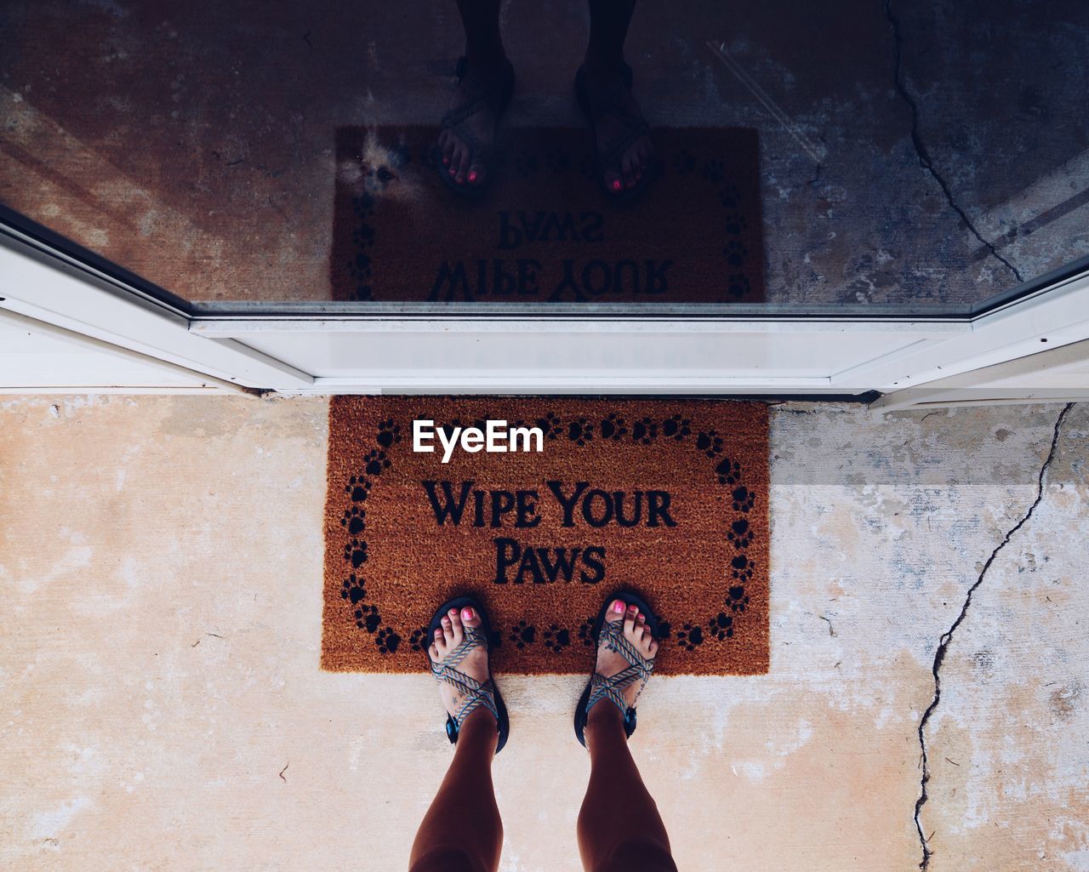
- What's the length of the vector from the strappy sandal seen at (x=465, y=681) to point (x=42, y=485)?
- 30.3 in
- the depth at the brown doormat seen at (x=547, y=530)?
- 45.3 in
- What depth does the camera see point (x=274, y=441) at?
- 45.6 in
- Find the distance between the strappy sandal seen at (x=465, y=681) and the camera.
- 43.1 in
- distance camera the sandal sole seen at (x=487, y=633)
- 44.6 in
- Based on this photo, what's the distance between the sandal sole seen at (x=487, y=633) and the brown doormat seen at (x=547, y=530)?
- 7.5 in
